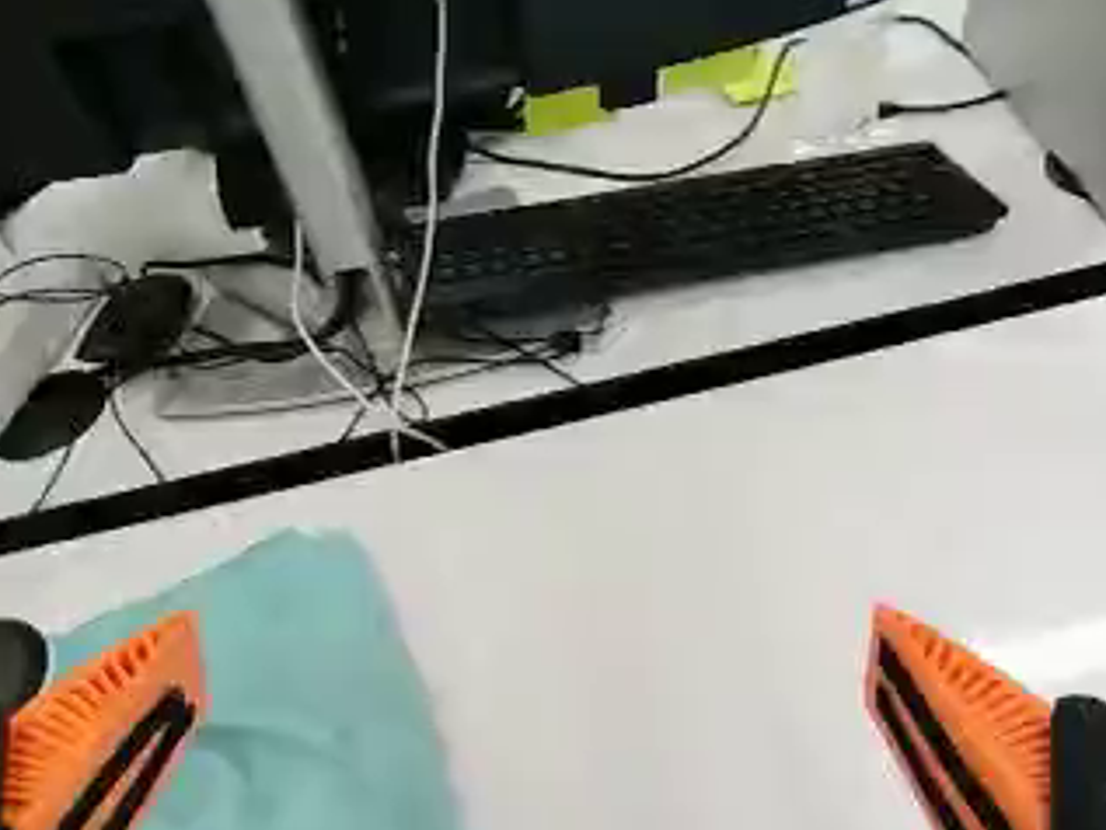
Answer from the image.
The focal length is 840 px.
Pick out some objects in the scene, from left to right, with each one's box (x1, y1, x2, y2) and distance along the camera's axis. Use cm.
- black computer mouse: [77, 272, 195, 380], 63.7 cm
- black keyboard: [394, 143, 1005, 317], 61.0 cm
- yellow sticky note: [523, 87, 607, 136], 62.2 cm

